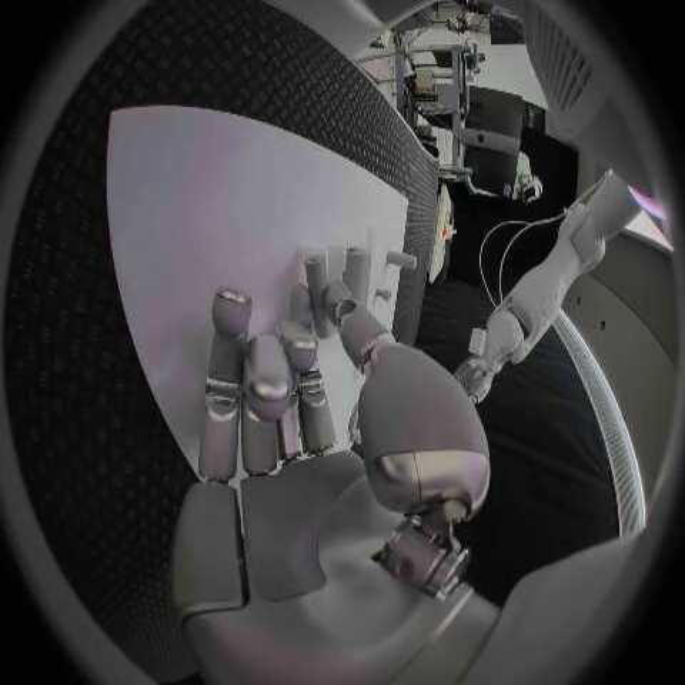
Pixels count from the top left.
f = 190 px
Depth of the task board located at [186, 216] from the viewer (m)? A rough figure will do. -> approximately 0.07 m
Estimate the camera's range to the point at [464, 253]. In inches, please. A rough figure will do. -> approximately 82 in
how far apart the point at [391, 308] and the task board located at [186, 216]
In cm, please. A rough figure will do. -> approximately 34 cm
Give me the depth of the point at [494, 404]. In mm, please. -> approximately 958 mm
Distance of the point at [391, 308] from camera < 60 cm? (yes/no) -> yes
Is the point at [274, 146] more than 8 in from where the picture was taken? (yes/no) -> no
